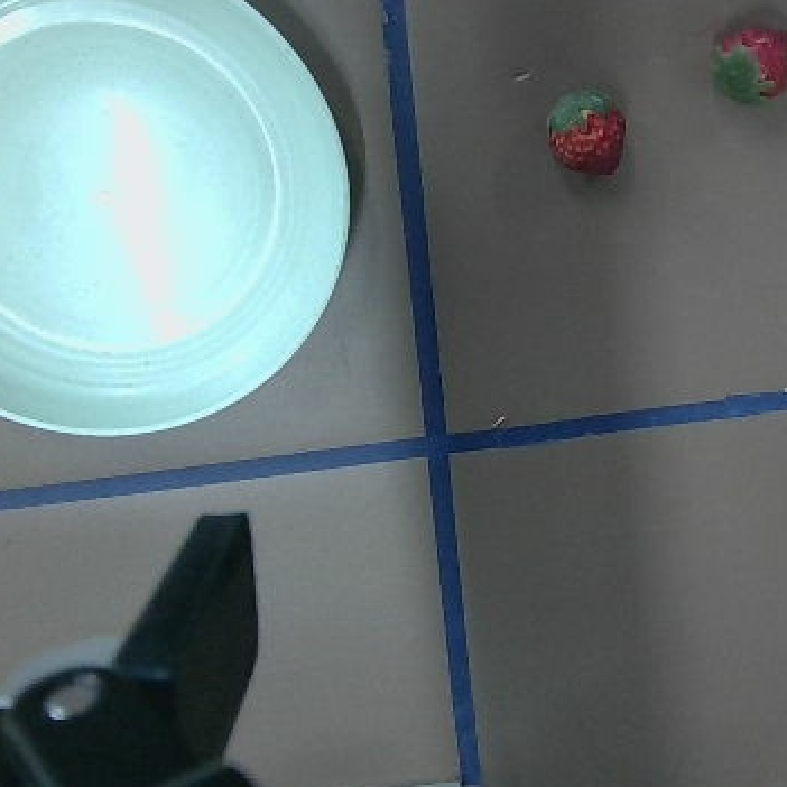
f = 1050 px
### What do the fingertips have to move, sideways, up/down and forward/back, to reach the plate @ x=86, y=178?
left by 181 millimetres, up by 23 millimetres, forward by 272 millimetres

